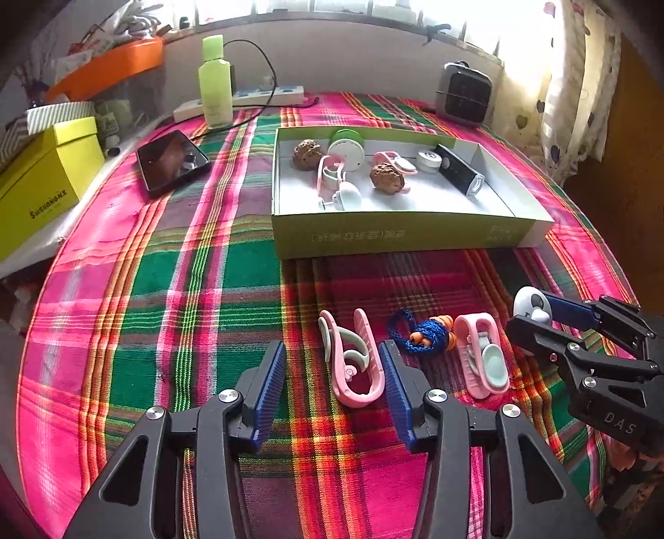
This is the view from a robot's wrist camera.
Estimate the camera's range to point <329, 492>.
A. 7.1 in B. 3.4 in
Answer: B
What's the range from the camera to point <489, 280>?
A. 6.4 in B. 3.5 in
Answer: A
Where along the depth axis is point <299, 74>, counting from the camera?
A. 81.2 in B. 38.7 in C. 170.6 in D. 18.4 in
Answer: D
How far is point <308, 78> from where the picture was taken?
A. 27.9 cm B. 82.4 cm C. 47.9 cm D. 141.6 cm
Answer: C
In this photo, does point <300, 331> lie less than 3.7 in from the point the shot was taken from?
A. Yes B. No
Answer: B
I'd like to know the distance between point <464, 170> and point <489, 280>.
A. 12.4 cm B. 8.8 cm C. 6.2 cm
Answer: A
